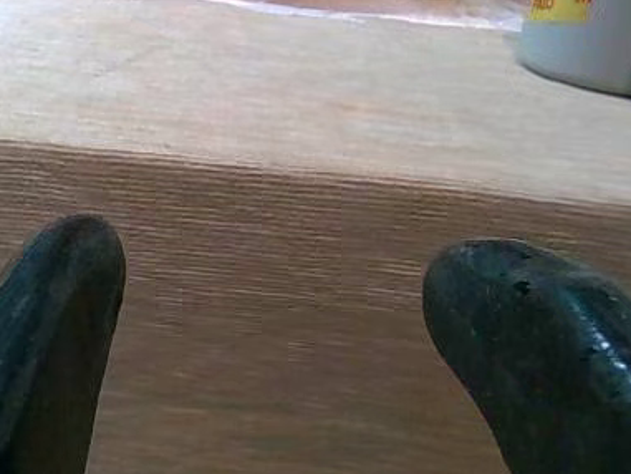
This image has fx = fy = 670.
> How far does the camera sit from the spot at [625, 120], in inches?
9.2 in.
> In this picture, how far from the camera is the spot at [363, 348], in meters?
0.184 m.
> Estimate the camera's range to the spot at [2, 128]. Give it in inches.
6.4 in.
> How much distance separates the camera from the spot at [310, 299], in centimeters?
17.6 cm.
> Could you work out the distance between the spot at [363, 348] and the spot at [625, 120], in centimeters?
12.2 cm.
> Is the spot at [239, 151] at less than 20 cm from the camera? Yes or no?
Yes.
